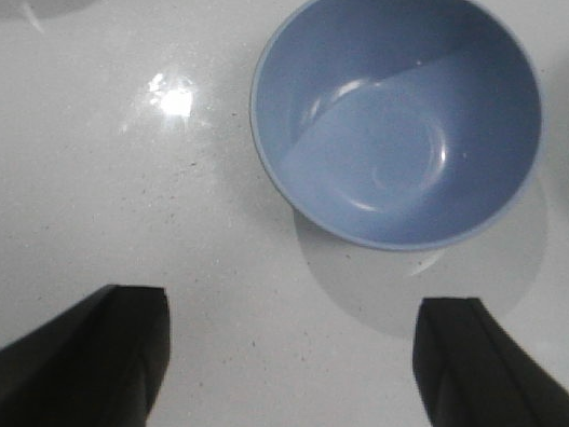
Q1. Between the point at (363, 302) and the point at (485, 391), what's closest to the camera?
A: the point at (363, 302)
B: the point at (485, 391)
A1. B: the point at (485, 391)

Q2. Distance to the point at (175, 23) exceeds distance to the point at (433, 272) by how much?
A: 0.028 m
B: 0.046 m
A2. B: 0.046 m

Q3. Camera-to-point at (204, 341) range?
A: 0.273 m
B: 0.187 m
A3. A: 0.273 m

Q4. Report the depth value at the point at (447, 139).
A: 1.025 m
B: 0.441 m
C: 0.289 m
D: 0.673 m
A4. C: 0.289 m

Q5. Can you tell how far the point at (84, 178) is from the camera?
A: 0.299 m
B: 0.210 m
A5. A: 0.299 m

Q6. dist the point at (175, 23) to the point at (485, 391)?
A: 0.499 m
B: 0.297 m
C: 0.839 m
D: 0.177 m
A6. B: 0.297 m

